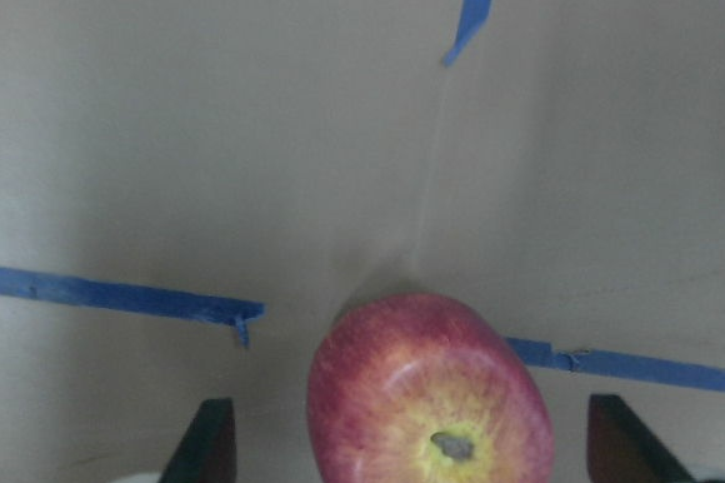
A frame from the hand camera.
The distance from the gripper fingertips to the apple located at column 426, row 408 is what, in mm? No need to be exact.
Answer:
Measured from the fingertips, the apple located at column 426, row 408 is 9 millimetres away.
